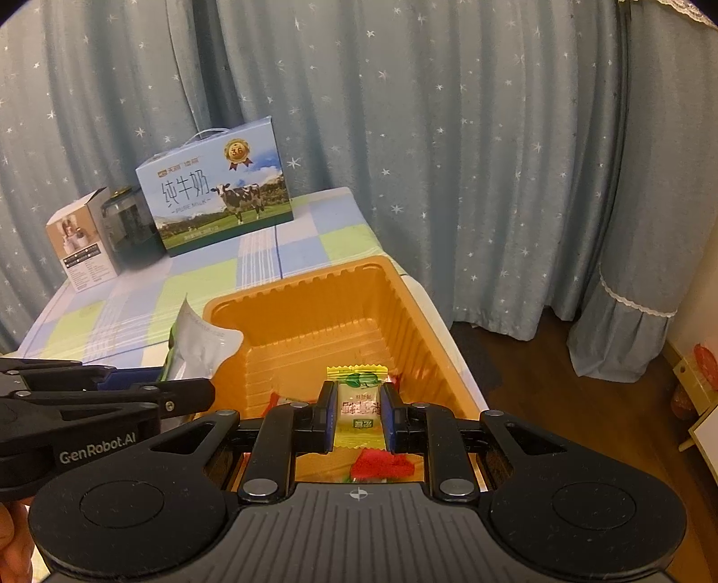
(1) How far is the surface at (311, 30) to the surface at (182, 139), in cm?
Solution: 38.1 centimeters
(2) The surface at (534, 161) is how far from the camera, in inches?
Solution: 32.8 inches
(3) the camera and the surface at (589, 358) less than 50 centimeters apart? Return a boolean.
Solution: false
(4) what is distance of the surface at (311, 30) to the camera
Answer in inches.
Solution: 21.8 inches
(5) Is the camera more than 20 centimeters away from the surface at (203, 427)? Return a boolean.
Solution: false
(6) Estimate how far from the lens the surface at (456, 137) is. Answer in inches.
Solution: 33.2 inches
